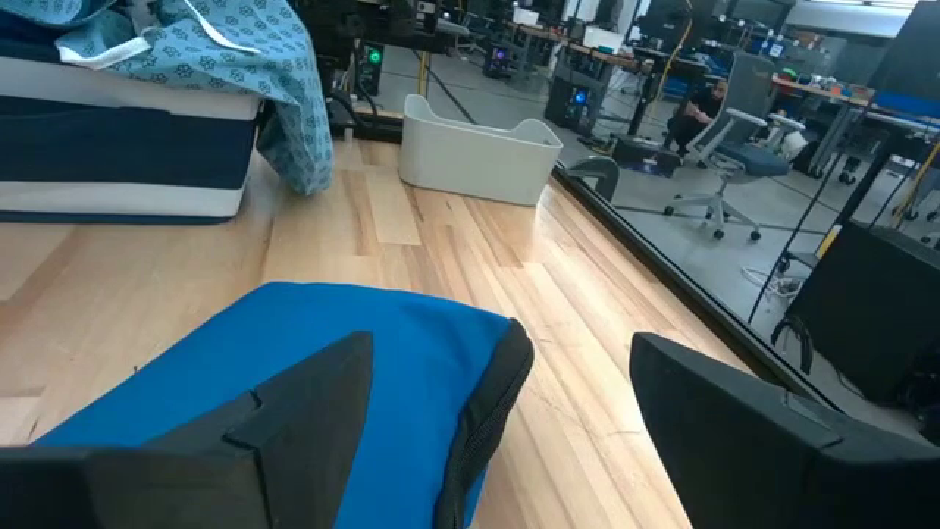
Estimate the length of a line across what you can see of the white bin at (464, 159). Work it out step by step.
Physical span ≈ 18.0 cm
Opposite edges: (402, 137), (550, 168)
Span in the image = √((550 - 402)² + (168 - 137)²) = 151 px
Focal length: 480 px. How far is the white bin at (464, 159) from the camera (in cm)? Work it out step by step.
Depth = focal length · physical span / span in the image = 480 · 18.0 / 151 = 57.2 cm
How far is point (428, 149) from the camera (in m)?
0.552
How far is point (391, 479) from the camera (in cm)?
16.1
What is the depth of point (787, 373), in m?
0.380
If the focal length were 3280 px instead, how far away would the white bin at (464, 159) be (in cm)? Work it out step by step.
Depth = focal length · physical span / span in the image = 3280 · 18.0 / 151 = 391.0 cm
